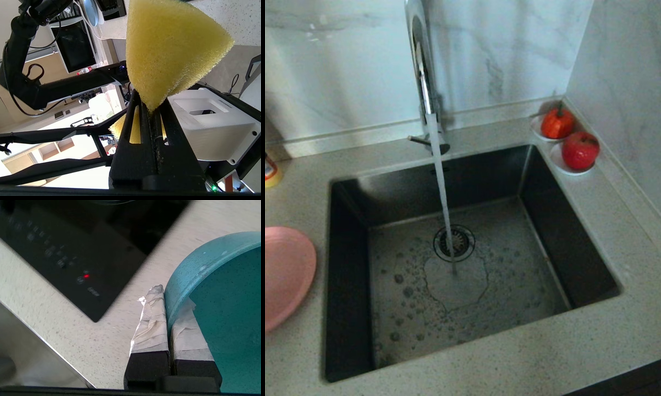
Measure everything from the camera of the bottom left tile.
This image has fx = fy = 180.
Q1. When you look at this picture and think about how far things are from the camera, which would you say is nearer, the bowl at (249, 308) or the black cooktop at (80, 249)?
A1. the bowl

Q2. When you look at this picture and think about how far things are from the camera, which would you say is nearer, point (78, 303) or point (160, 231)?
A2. point (160, 231)

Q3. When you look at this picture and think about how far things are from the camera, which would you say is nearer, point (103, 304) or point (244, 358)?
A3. point (244, 358)

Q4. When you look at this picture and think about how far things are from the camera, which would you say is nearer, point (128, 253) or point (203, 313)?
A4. point (203, 313)

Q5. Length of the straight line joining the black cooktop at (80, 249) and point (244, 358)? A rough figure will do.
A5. 12 inches

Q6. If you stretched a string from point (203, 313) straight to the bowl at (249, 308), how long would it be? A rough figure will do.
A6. 2 inches

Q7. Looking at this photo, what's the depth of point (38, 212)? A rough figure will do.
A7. 14 inches

